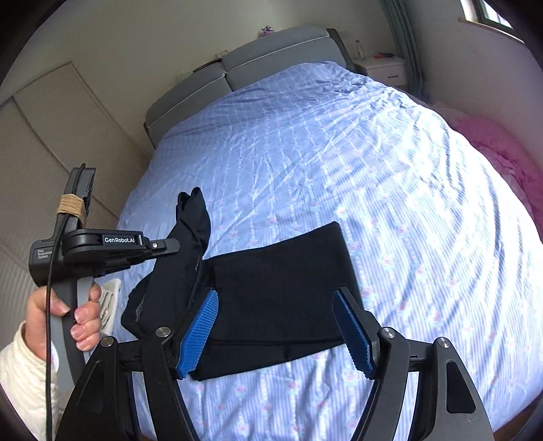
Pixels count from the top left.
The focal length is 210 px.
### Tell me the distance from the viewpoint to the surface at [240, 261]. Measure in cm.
Roughly 43.7cm

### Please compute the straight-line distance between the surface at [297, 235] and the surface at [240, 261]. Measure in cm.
Roughly 13.1cm

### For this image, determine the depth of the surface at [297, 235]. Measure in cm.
Roughly 42.1cm

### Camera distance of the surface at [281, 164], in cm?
Roughly 58.8cm

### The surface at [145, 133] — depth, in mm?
Roughly 1743mm

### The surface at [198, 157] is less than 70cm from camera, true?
No

